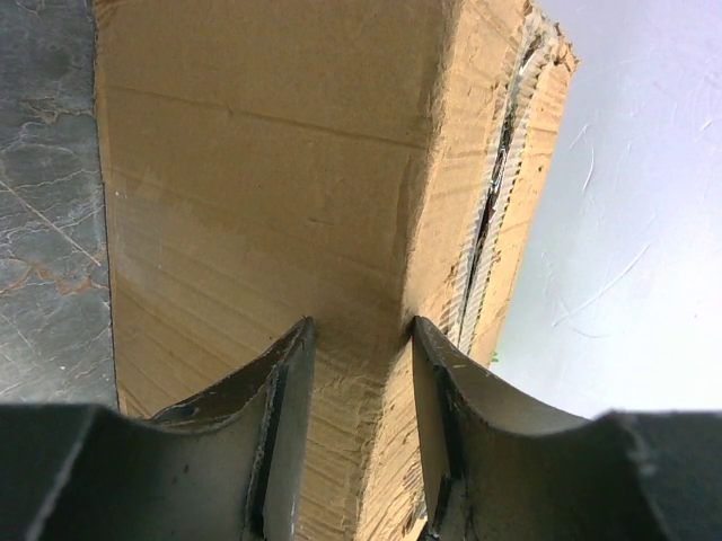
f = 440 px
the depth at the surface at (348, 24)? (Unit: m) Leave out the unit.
0.118
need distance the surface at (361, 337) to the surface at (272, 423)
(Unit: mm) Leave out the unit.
63
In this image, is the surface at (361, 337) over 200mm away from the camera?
No
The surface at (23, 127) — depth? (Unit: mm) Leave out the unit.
182
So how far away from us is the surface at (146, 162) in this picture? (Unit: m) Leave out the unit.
0.187
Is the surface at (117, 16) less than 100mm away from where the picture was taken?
No
